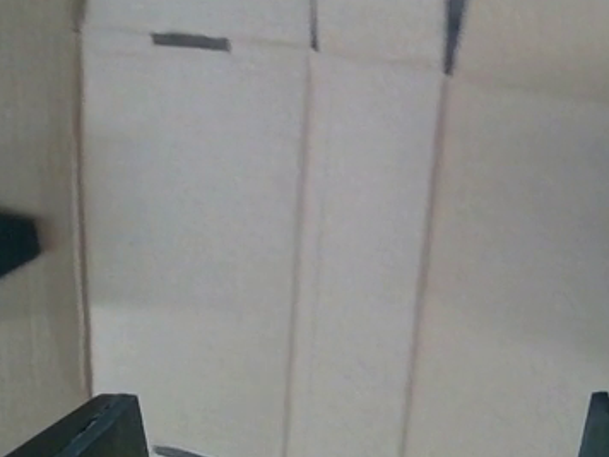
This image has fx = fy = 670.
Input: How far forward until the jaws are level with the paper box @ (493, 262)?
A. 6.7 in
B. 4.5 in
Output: B.
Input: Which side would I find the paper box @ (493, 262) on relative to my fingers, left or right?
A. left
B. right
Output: B.
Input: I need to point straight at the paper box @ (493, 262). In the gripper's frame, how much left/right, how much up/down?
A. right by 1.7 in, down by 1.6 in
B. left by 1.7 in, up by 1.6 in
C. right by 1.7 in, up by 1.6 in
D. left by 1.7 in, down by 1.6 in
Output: A.
